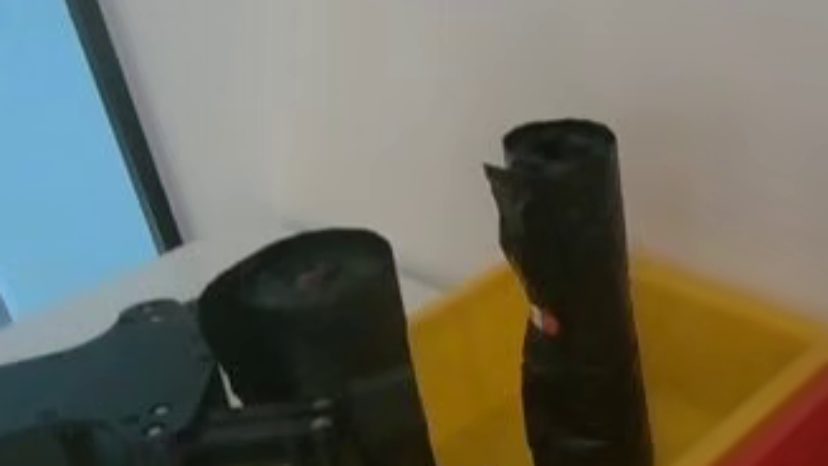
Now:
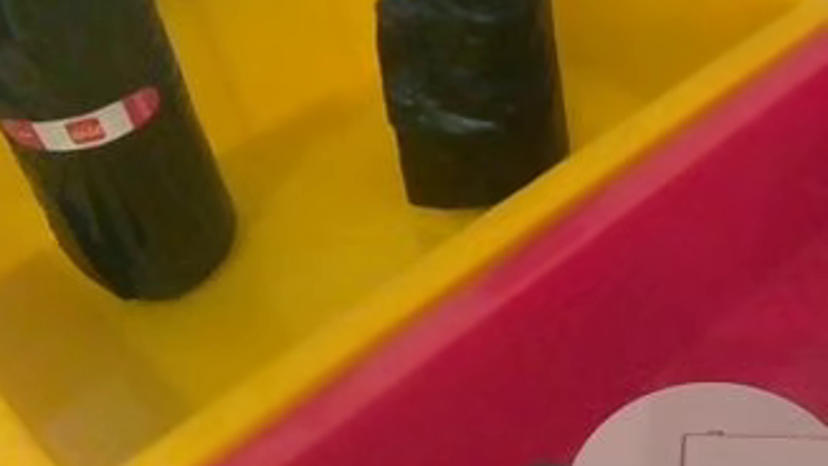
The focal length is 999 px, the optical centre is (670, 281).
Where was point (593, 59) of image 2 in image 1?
[660, 383]
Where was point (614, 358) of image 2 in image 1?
out of view
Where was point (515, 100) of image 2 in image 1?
[617, 424]
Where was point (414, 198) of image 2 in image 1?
out of view
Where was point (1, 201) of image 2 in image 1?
out of view
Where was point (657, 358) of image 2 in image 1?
out of view
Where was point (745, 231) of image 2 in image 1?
out of view
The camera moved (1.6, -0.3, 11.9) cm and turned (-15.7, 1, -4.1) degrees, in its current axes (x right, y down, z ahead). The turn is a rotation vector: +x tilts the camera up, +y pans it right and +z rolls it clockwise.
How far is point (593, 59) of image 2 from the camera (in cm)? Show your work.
Match in image 1: (660, 383)
Lens distortion: small
With the camera's turn undone = (660, 383) rotated by (15.7, -1, 4.1) degrees = (645, 106)
Disparity in x = 645 − 593 = 52 px
Pixels from centre = 645 − 670 = -25 px
Depth = (focal length × move right − pixels from centre × move ahead) ÷ disparity = (999 × 1.6 − (-25) × 11.9) ÷ 52 = (1598.4 − (-297.5)) ÷ 52 = 1895.9 ÷ 52 = 36.5 cm
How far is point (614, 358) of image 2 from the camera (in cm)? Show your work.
Match in image 1: out of view, so can't triangulate
Depth ≈ 25.0 cm
